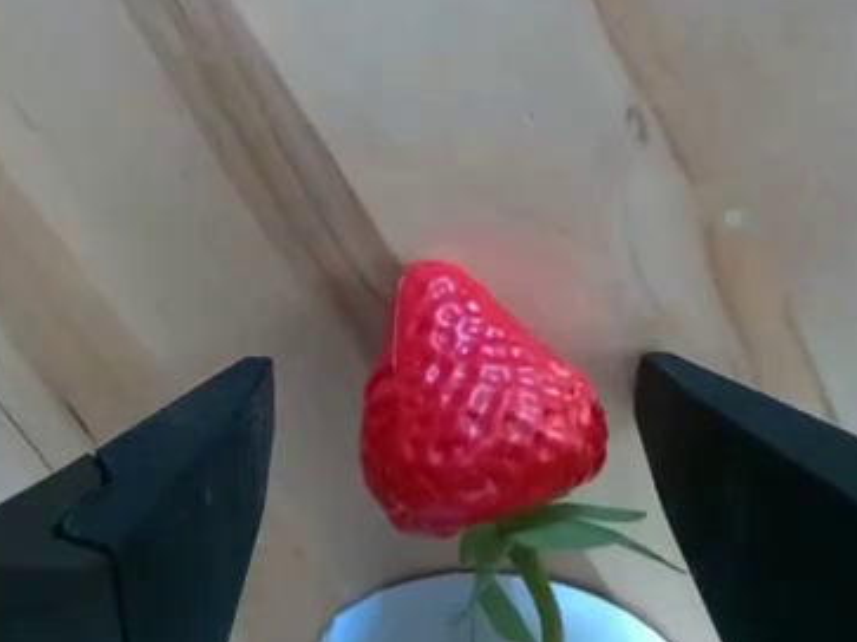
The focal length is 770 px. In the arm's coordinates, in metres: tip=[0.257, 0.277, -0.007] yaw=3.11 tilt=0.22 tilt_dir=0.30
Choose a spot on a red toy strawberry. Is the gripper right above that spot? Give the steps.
Red toy strawberry: pixel (482, 411)
Where the gripper would land: (472, 380)
Offset right in the picture ~ 0.004 m
Offset up in the picture ~ 0.009 m, ignoring height (the point only appears below the landing spot because of the viewpoint)
Picture right, in the arm's axes = (cos(yaw), sin(yaw)) = (cos(3.11), sin(3.11)) = (-1.000, 0.032)
Picture up, in the arm's axes = (-sin(yaw), cos(yaw)) = (-0.032, -1.000)
Move = offset right * picture right + offset up * picture up = 0.004 * (-1.000, 0.032) + 0.009 * (-0.032, -1.000) = (-0.004, -0.009) m
Goal = tip + move = (0.257, 0.277) + (-0.004, -0.009) = (0.253, 0.268) m
Length of the move = sqrt((-0.004)**2 + (-0.009)**2) = 0.010 m
Lined up (within 0.02 m)? 0.010 < 0.02, so yes
